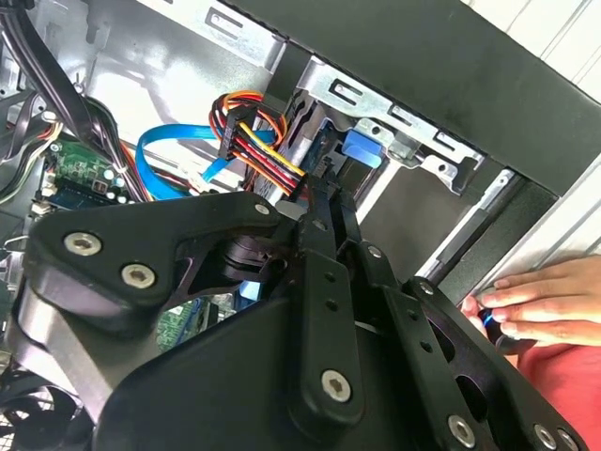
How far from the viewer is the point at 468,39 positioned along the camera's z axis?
0.123 m

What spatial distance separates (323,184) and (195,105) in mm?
186

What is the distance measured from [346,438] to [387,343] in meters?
0.030

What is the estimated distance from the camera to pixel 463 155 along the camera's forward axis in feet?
0.494

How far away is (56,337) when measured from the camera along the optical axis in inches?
2.71

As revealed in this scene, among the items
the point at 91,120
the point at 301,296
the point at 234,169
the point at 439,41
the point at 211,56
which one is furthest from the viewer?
the point at 234,169

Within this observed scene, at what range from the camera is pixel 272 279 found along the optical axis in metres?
0.115

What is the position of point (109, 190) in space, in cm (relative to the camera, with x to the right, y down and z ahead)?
(-15.6, -2.8, 30.5)

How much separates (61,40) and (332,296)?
0.230 metres

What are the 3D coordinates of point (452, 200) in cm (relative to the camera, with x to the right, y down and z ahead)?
(8.0, -1.2, 19.4)

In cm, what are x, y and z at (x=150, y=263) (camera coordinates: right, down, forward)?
(-2.9, 0.8, 7.4)

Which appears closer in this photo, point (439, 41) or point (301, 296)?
point (301, 296)

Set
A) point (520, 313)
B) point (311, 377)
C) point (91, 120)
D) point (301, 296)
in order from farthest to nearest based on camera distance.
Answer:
1. point (520, 313)
2. point (91, 120)
3. point (301, 296)
4. point (311, 377)

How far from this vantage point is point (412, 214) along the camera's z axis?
0.783 feet

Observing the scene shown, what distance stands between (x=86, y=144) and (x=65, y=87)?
5.7 cm

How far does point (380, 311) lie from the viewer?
3.82 inches

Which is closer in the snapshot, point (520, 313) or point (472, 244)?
point (472, 244)

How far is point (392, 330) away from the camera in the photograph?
88 millimetres

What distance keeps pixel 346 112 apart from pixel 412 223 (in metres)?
0.117

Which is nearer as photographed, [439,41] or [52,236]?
[52,236]

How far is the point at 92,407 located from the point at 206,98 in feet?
0.880

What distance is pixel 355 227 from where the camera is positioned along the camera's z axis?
0.140m

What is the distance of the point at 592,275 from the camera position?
1.231 ft
